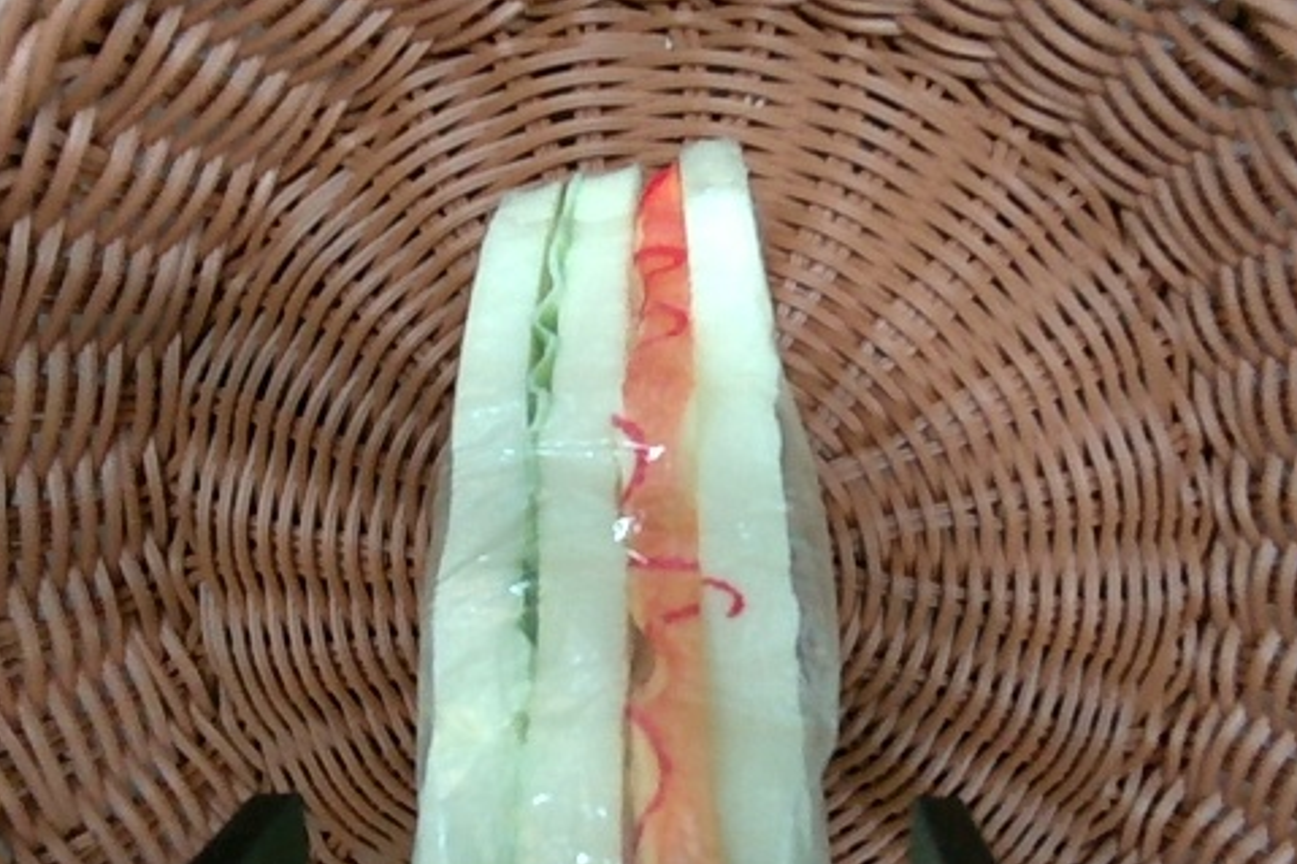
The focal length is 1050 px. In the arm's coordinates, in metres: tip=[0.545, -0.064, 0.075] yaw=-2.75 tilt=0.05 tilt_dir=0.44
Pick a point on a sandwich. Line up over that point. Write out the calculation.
Sandwich: at (621, 710)
Spot straight below the gripper: (617, 816)
Error right in the picture ≈ 0.004 m
Error up in the picture ≈ 0.029 m
Picture right, in the arm's axes = (cos(yaw), sin(yaw)) = (cos(-2.75), sin(-2.75)) = (-0.924, -0.382)
Picture up, in the arm's axes = (-sin(yaw), cos(yaw)) = (0.382, -0.924)
Move = error right × picture right + error up × picture up = 0.004 × (-0.924, -0.382) + 0.029 × (0.382, -0.924) = (0.007, -0.028) m
Target = tip + move = (0.545, -0.064) + (0.007, -0.028) = (0.552, -0.092) m
Distance to move = √(0.007² + (-0.028)²) = 0.029 m
Lined up to begin with (within 0.02 m)? 0.029 ≥ 0.02, so no
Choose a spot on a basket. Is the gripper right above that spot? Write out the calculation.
Basket: at (1122, 358)
Spot straight below the gripper: (617, 816)
Error right in the picture ≈ 0.095 m
Error up in the picture ≈ 0.067 m
Picture right, in the arm's axes = (cos(yaw), sin(yaw)) = (cos(-2.75), sin(-2.75)) = (-0.924, -0.382)
Picture up, in the arm's axes = (-sin(yaw), cos(yaw)) = (0.382, -0.924)
Move = error right × picture right + error up × picture up = 0.095 × (-0.924, -0.382) + 0.067 × (0.382, -0.924) = (-0.062, -0.098) m
Target = tip + move = (0.545, -0.064) + (-0.062, -0.098) = (0.483, -0.162) m
Distance to move = √((-0.062)² + (-0.098)²) = 0.116 m
Lined up (within 0.02 m)? 0.116 ≥ 0.02, so no
